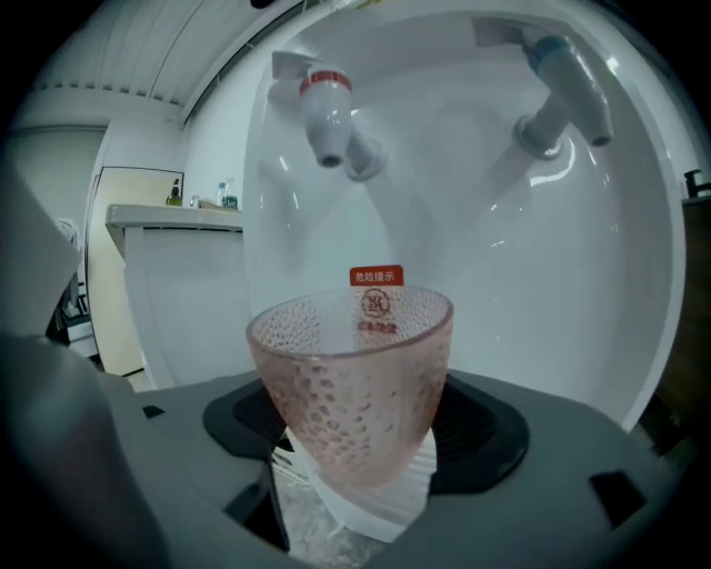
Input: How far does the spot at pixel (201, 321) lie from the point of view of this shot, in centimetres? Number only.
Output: 42.2
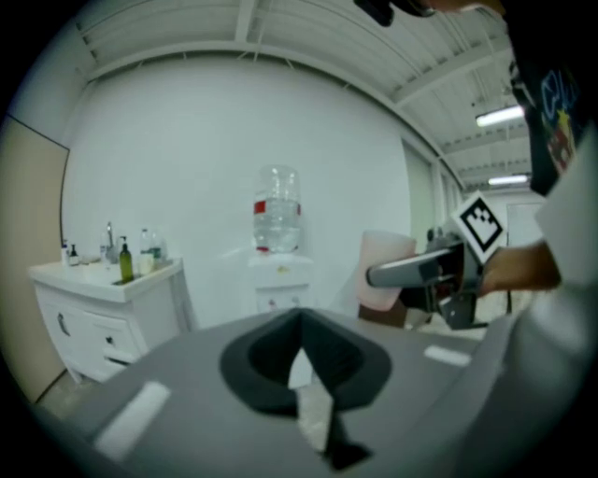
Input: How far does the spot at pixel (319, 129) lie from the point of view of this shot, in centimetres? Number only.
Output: 105.3
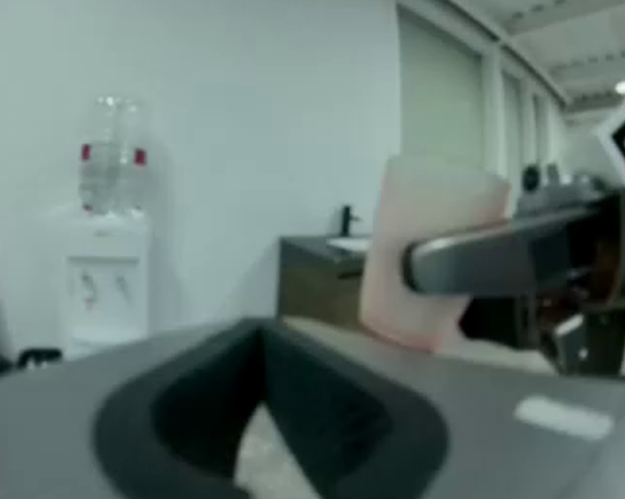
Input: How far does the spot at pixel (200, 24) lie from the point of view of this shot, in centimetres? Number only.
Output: 109.0
